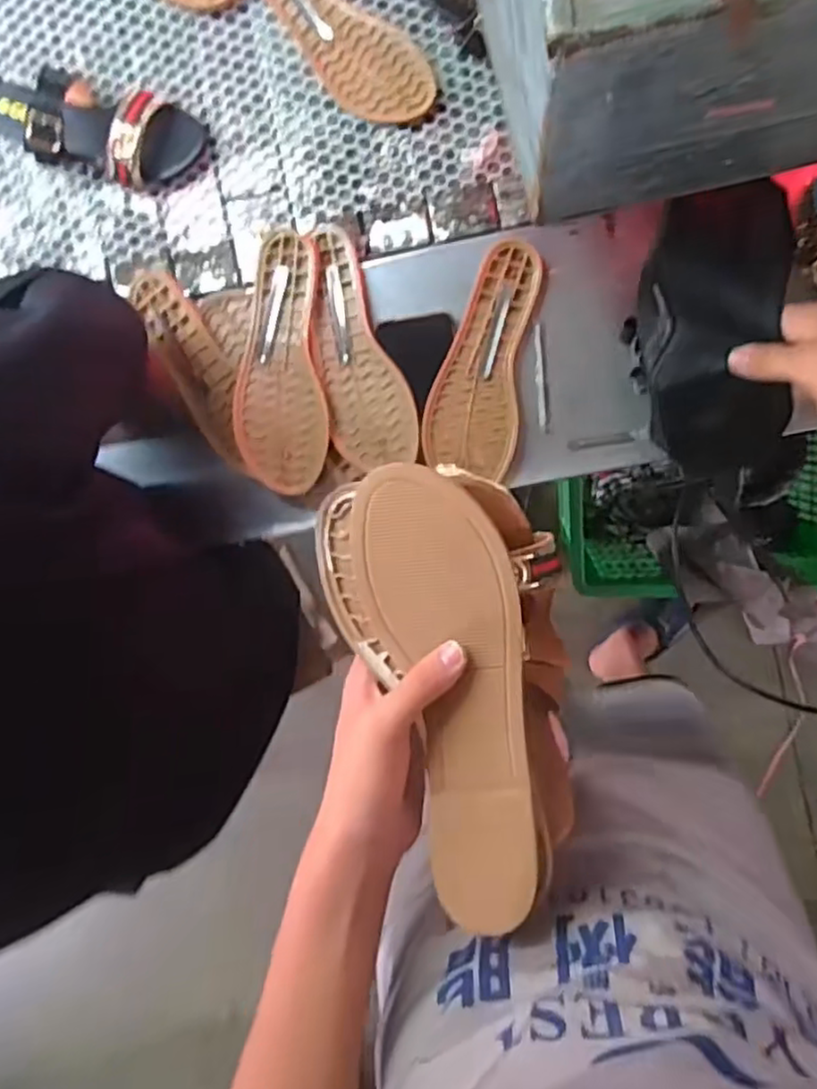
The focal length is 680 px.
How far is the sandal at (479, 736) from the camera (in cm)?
41.6
